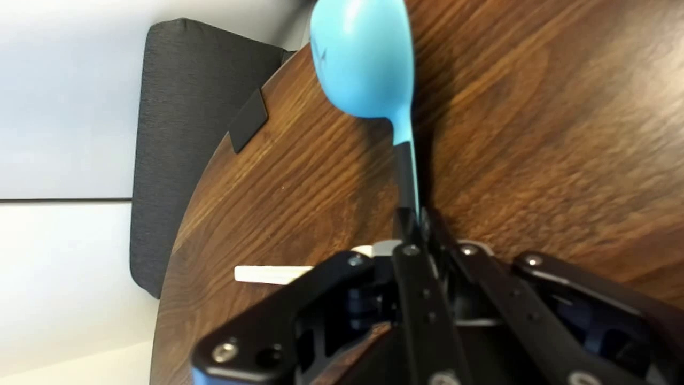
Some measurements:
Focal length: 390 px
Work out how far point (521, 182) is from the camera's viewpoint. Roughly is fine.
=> It's roughly 15 centimeters from the lens.
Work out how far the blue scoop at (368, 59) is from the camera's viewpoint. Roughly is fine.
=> It's roughly 16 centimeters from the lens.
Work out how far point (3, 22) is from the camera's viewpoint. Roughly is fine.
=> It's roughly 107 centimeters from the lens.
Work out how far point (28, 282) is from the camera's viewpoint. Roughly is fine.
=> It's roughly 134 centimeters from the lens.
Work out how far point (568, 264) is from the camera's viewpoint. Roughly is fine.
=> It's roughly 12 centimeters from the lens.
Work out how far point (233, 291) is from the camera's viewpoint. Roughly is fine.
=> It's roughly 31 centimeters from the lens.
